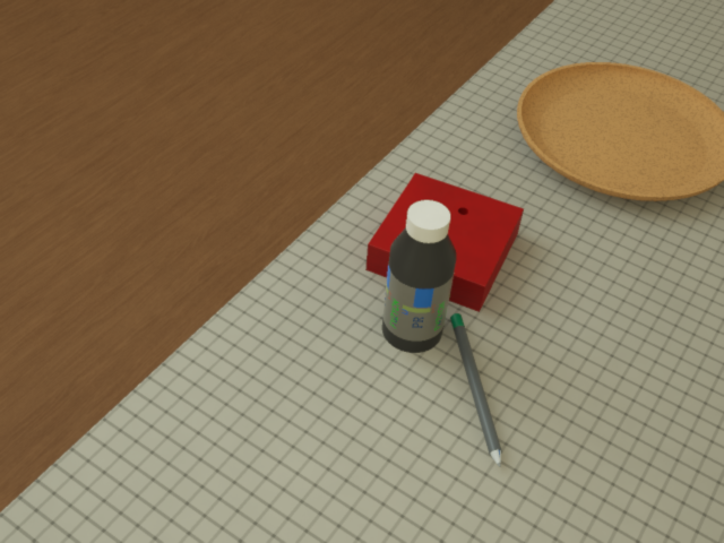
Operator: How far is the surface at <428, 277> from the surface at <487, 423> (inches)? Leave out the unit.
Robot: 4.5
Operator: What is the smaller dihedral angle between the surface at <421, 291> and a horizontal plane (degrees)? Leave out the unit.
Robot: 90
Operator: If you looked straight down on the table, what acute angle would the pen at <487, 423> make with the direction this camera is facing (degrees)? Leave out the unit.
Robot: 12
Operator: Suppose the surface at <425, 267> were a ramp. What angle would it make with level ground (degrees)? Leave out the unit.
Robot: 65
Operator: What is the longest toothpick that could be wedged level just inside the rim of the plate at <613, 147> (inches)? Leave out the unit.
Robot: 8.3
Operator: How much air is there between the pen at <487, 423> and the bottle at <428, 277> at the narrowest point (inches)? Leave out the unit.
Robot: 0.3
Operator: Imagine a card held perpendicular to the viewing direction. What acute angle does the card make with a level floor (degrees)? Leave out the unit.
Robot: 44
